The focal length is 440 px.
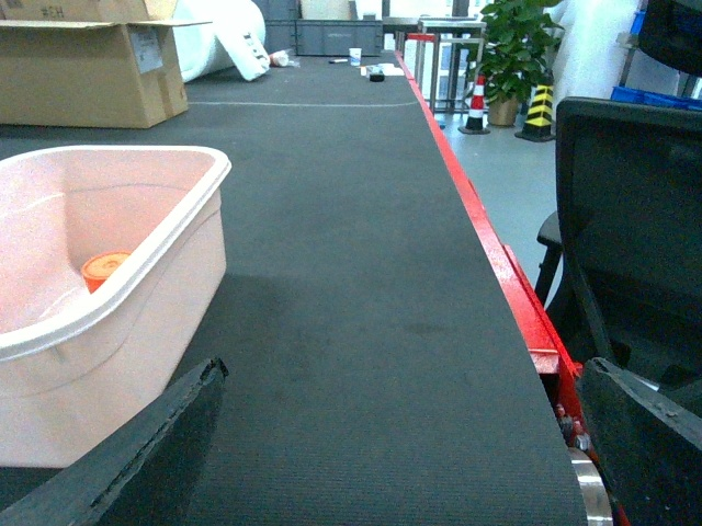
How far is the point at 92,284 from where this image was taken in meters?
0.375

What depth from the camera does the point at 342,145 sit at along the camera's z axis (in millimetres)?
1052

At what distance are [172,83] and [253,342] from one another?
1.140 m

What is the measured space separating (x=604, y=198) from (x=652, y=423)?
849mm

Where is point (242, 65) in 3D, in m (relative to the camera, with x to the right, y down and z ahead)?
(-0.499, -0.895, 1.882)

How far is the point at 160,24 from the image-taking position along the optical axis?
108.5 cm

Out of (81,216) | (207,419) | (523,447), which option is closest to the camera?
(207,419)

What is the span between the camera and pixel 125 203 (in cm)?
49.9

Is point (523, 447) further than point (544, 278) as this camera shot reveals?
No

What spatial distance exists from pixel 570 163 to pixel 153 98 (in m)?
1.057

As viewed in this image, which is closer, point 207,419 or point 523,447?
point 207,419

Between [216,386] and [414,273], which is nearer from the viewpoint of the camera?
[216,386]

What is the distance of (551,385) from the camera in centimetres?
40.9

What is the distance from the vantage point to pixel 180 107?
1.333 metres

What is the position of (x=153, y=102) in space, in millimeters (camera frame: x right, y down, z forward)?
(-558, -464, 1187)

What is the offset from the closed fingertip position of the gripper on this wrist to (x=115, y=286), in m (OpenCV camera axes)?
(-0.148, -0.015, 0.150)

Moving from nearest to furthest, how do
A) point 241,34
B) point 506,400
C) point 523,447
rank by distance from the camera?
point 523,447
point 506,400
point 241,34

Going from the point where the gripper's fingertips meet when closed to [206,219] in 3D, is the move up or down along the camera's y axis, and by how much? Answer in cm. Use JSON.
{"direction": "up", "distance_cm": 7.5}

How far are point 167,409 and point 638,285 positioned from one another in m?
0.922

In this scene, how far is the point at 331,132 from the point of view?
3.779 feet

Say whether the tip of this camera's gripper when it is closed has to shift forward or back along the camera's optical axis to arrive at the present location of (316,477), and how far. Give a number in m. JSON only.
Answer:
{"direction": "forward", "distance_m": 0.217}

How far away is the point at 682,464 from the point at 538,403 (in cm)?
32.9

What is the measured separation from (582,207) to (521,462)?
65.3 cm

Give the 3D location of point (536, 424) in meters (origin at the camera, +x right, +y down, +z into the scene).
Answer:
(0.143, 0.123, 0.355)

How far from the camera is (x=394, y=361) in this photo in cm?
41.4

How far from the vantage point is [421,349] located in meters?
0.428

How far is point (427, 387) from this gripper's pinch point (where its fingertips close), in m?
0.301
